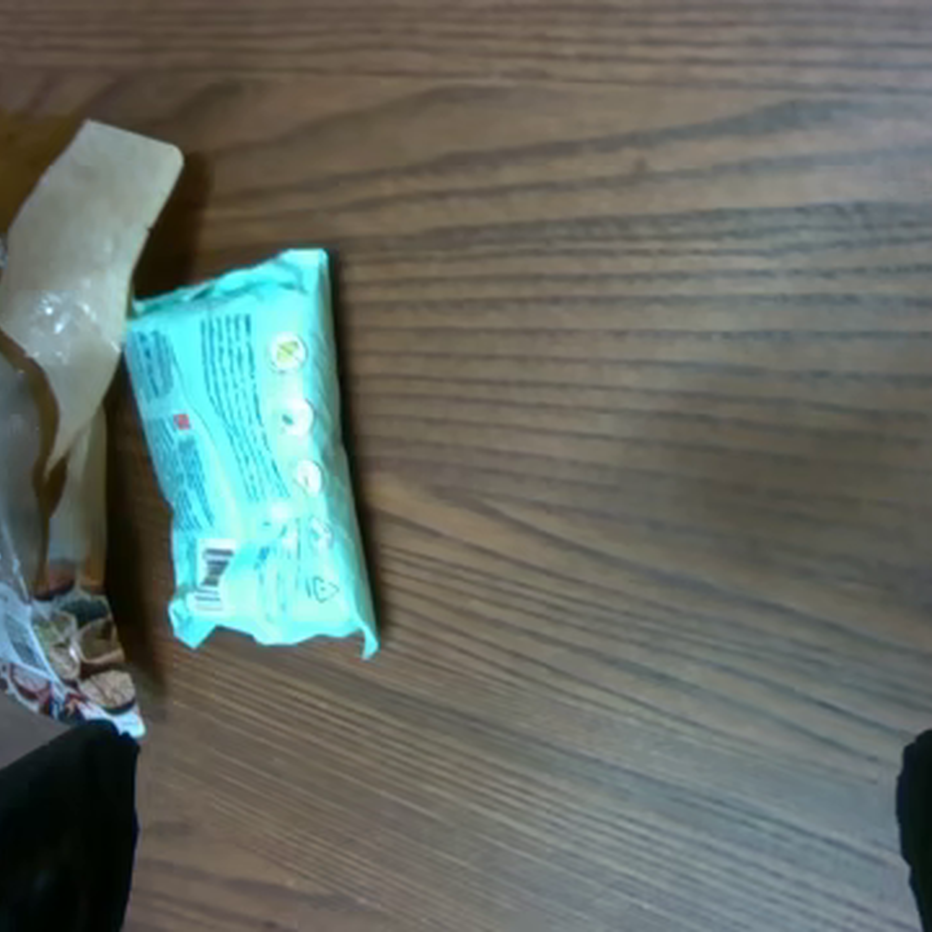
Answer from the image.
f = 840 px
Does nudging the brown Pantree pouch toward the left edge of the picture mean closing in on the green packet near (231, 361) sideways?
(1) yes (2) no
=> 2
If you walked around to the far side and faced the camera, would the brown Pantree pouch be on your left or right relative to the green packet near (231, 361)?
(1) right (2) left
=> 1
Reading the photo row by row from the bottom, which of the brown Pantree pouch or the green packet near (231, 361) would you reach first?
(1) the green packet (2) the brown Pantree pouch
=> 1
